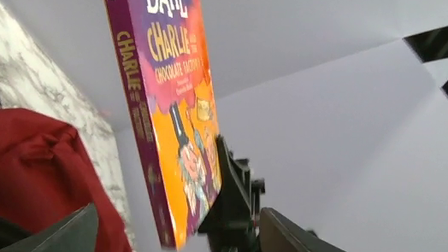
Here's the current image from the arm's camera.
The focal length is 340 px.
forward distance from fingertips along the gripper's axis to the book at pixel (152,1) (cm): 9.4
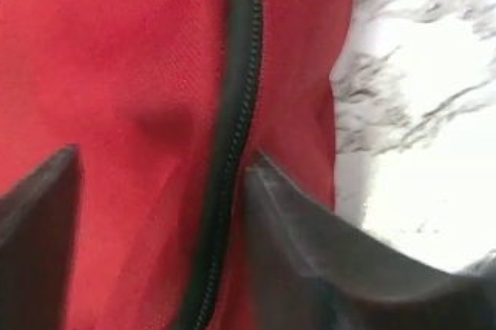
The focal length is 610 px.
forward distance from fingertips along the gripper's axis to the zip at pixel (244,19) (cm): 2.6
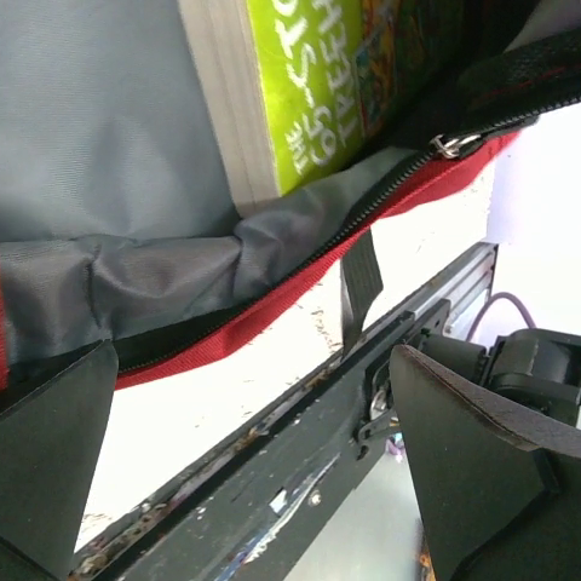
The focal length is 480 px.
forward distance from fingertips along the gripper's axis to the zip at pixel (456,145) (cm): 7.7
